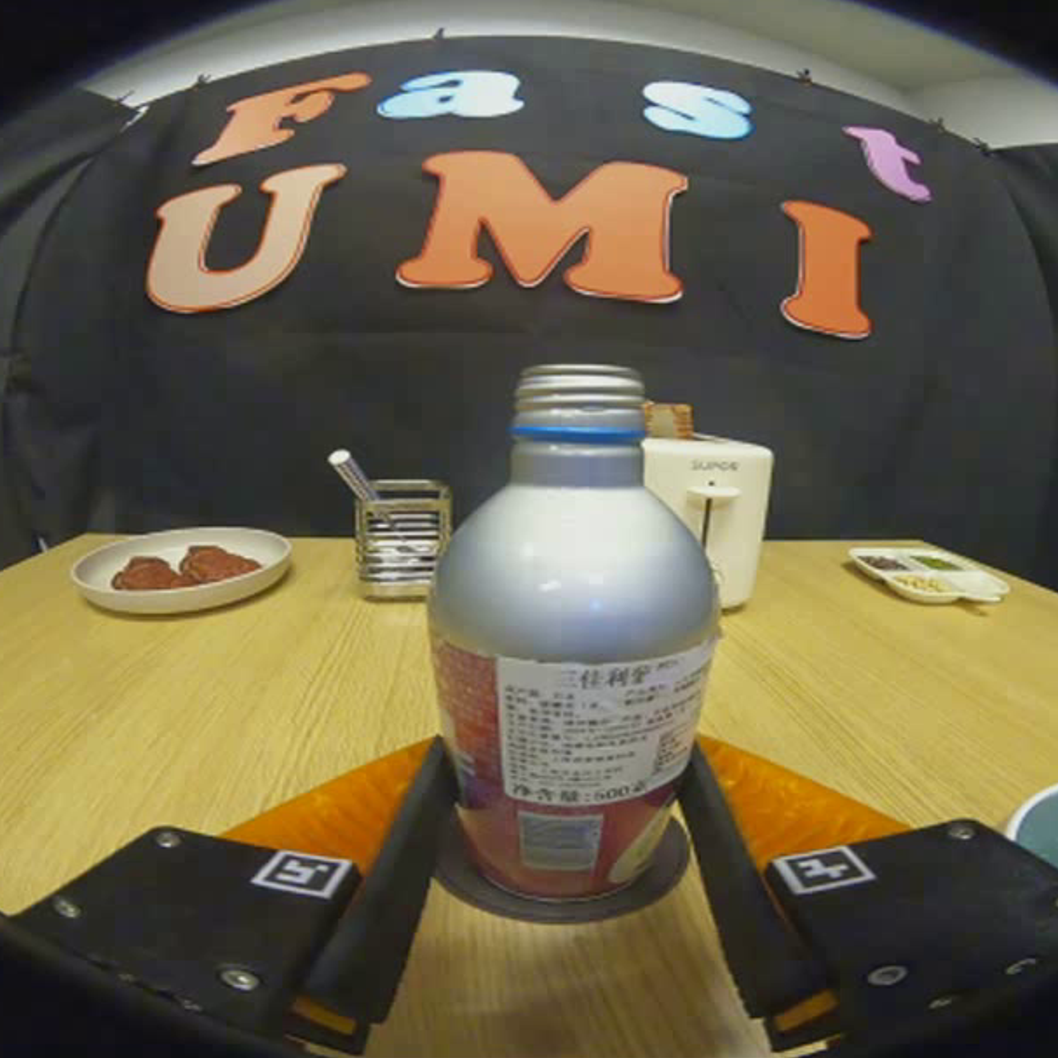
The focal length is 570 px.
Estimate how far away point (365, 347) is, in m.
0.65
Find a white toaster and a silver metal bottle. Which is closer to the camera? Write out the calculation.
White toaster: at (722, 478), depth ~ 40.4 cm
Silver metal bottle: at (576, 583), depth ~ 9.8 cm
Comparison: 9.8 < 40.4
Answer: silver metal bottle
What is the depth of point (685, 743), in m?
0.12
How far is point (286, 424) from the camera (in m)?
0.68
